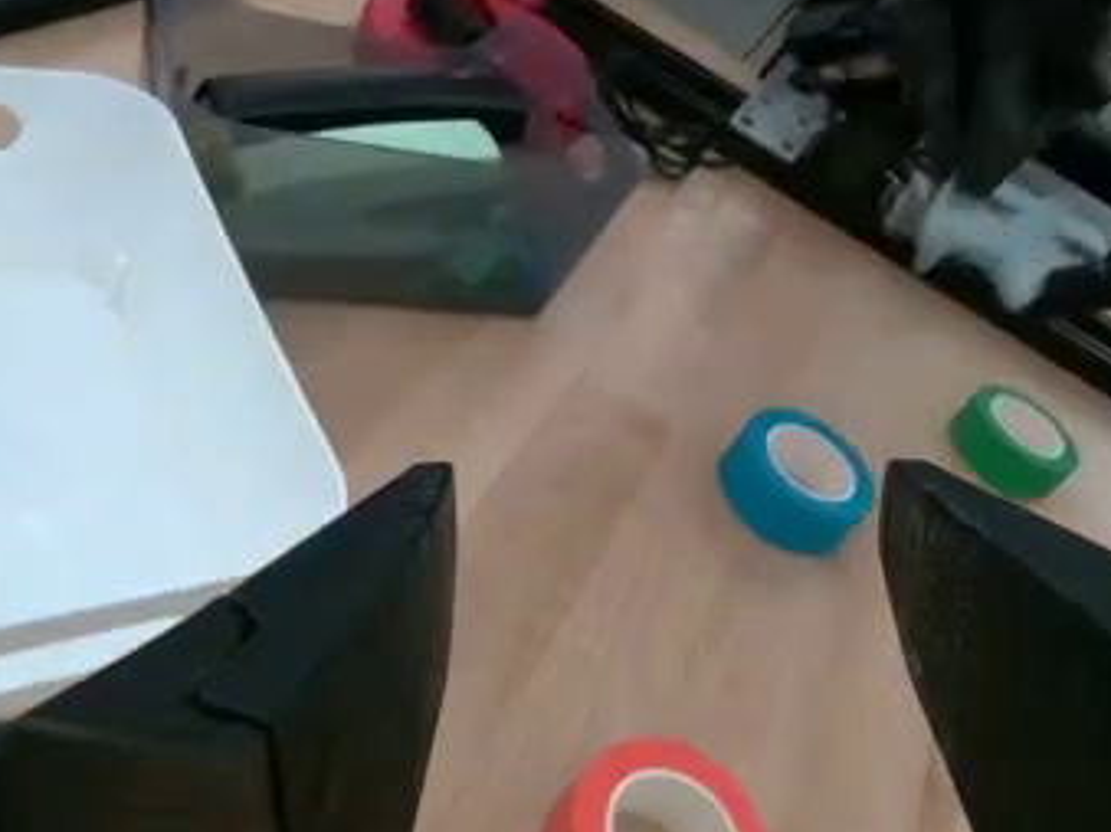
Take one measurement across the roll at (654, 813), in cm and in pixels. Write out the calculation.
Real size ≈ 6.0 cm
Edge pixels: (552, 813), (755, 813)
Apparent size = 755 - 552 = 203 px
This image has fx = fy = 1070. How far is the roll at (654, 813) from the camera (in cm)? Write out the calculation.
Depth = focal length × real size / apparent size = 1070 × 6.0 / 203 = 31.6 cm
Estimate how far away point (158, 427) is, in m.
0.350
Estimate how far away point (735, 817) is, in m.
0.303
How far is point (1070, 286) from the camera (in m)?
0.670
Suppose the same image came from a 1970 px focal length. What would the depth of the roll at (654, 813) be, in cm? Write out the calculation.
Depth = focal length × real size / apparent size = 1970 × 6.0 / 203 = 58.2 cm
